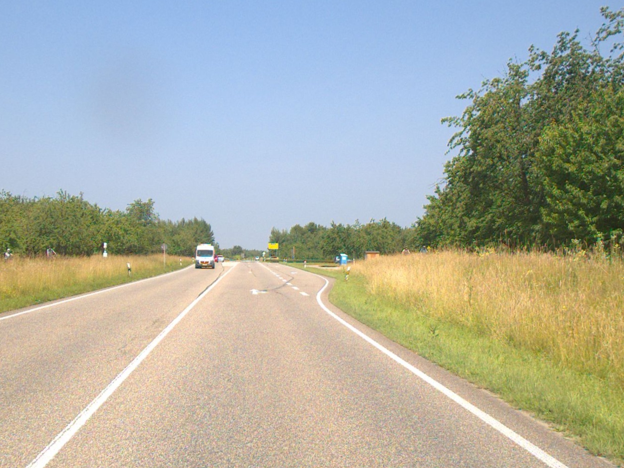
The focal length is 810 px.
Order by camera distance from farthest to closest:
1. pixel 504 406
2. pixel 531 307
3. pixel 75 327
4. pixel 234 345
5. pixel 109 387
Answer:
pixel 75 327 > pixel 531 307 > pixel 234 345 > pixel 109 387 > pixel 504 406

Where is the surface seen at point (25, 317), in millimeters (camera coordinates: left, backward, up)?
(6815, -18795, -1883)

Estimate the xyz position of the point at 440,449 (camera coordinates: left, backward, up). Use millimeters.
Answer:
(-1029, -6556, -1657)

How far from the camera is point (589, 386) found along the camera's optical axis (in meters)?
9.49

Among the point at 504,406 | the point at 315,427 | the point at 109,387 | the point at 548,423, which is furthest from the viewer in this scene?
the point at 109,387

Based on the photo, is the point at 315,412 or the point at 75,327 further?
the point at 75,327

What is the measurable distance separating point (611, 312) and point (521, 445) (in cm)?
653

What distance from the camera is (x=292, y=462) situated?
5955 mm

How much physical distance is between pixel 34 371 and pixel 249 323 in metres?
8.28

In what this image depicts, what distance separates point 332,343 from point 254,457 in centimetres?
828

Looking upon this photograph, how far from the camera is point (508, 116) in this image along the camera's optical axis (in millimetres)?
43019

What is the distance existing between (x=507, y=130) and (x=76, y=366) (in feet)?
114

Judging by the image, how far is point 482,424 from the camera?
25.0 ft

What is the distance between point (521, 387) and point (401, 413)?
1.91m

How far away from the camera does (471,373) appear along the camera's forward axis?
10701 millimetres

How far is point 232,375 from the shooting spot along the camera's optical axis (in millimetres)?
10305

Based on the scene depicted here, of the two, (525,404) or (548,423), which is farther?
(525,404)

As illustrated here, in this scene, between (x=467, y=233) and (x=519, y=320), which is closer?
(x=519, y=320)

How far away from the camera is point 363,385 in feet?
32.4

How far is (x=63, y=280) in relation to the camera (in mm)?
35848

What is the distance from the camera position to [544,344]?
1369 centimetres

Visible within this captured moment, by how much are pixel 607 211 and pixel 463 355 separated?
879 inches

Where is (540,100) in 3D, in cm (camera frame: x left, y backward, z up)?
(-1212, -4406, 674)
